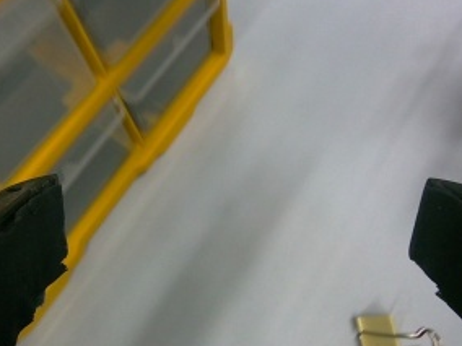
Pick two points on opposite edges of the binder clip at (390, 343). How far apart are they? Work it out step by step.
Physical span ≈ 6.1 cm
Endpoints: (360, 343), (440, 343)
Span in the image = 440 − 360 = 80 px
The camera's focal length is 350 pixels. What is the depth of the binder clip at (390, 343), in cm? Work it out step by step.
Distance from the camera = focal length × physical span / span in the image = 350 × 6.1 / 80 = 26.7 cm
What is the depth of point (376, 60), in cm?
35.4
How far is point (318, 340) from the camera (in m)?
0.27
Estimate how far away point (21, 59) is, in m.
0.17
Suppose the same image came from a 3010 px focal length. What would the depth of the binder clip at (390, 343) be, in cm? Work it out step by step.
Distance from the camera = focal length × physical span / span in the image = 3010 × 6.1 / 80 = 229.5 cm
